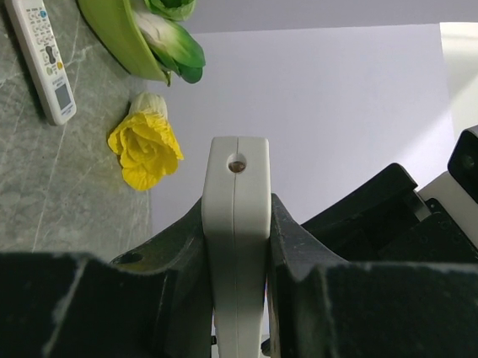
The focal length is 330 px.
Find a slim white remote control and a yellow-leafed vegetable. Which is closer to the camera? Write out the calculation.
Slim white remote control: pixel (25, 8), depth: about 31.0 cm
Yellow-leafed vegetable: pixel (145, 143), depth: about 60.4 cm
Compare the depths: 31.0 < 60.4
Closer to the camera: slim white remote control
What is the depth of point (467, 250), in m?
0.184
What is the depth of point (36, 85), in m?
0.334
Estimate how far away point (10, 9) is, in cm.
30.1
